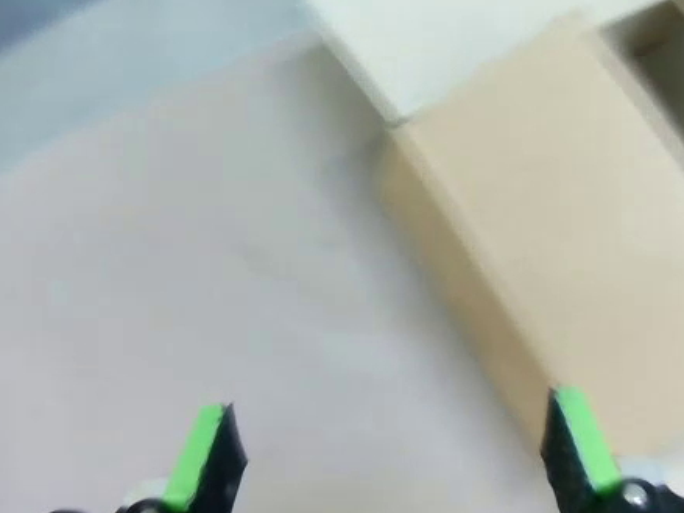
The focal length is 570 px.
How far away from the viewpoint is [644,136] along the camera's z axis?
277 millimetres

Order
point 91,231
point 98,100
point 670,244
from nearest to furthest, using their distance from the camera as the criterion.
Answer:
point 670,244 → point 91,231 → point 98,100

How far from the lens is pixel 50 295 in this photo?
0.397 meters

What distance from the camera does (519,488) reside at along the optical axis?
0.363m

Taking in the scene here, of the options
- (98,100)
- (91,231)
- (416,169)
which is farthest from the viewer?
(98,100)

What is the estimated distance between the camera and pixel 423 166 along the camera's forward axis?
32.6cm

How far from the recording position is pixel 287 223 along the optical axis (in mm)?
414

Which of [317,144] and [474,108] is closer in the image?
[474,108]

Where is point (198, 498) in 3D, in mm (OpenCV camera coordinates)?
(-29, 49, 105)

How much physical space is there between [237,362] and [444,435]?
15.2 centimetres

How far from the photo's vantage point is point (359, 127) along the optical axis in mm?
437

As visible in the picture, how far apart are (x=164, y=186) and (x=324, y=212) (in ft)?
0.418

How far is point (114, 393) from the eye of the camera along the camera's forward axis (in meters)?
0.377

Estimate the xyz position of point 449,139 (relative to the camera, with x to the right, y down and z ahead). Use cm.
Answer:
(6.2, -6.8, 32.0)

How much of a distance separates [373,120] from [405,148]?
0.364 feet

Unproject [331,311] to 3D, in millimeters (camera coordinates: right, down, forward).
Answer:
(-8, 38, 396)

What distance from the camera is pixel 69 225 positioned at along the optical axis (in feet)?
1.357

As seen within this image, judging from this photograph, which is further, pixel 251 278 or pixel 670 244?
pixel 251 278

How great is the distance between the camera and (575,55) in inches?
11.64

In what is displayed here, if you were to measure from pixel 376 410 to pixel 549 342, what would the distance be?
0.454 feet

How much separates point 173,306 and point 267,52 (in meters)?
0.226

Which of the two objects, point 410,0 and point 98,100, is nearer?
point 410,0

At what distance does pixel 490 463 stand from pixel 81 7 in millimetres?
1673
